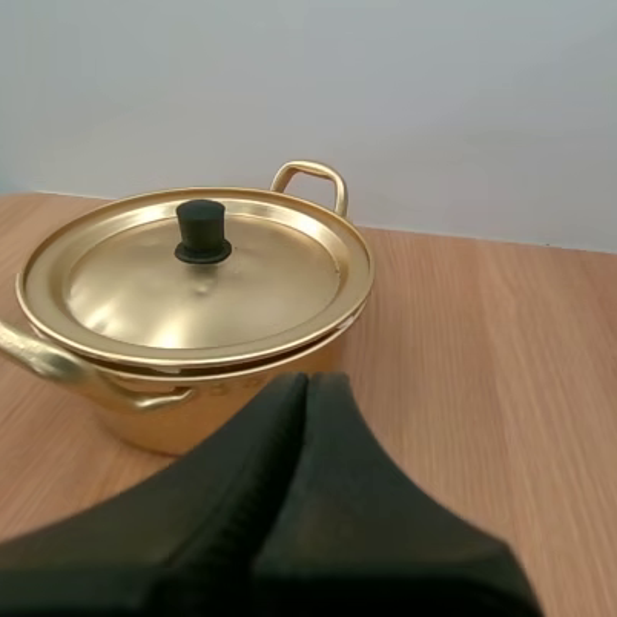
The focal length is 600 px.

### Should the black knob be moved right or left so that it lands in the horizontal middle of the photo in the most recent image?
right

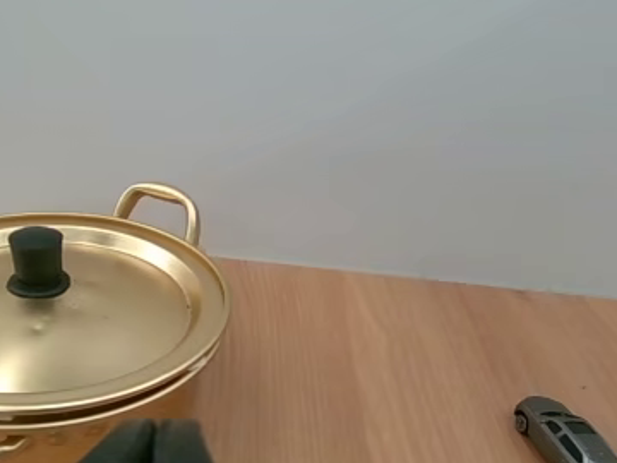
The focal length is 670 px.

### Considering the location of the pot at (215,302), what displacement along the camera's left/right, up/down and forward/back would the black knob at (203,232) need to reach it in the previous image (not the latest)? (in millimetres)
right 10 millimetres, down 31 millimetres and back 16 millimetres

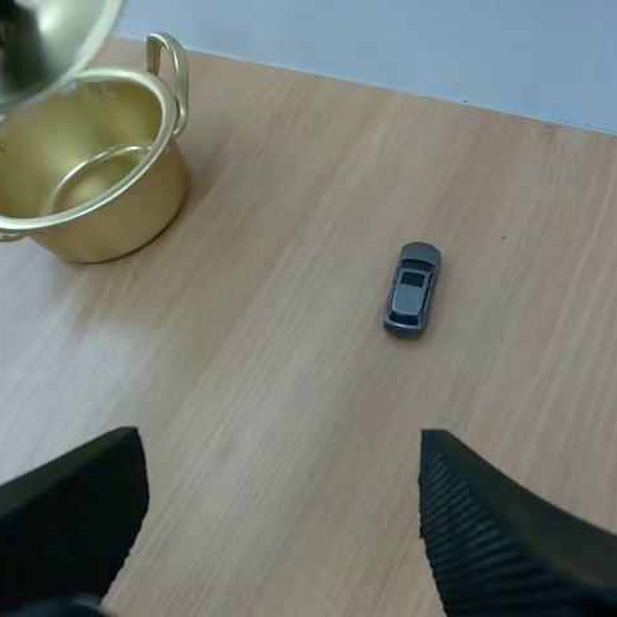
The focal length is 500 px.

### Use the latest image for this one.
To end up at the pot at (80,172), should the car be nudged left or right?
left

